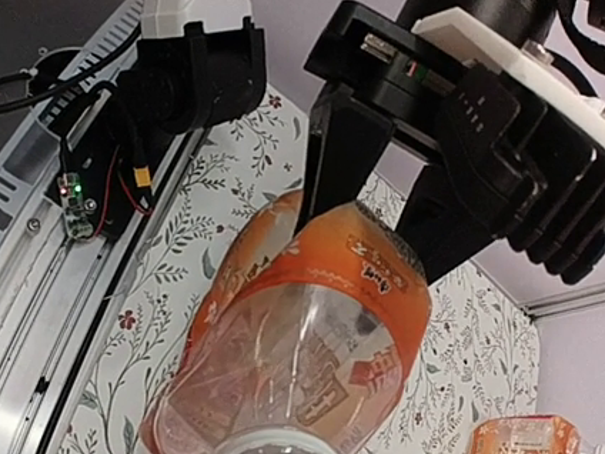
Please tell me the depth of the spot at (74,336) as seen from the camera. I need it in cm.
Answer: Estimated at 32.2cm.
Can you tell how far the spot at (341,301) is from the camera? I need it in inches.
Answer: The depth is 5.0in.
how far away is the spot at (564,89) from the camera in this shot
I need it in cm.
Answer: It's roughly 8.3cm from the lens.
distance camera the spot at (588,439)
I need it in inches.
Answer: About 25.8in.
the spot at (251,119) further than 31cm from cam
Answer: Yes
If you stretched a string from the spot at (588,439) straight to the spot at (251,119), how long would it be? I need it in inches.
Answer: I'd say 28.1in.
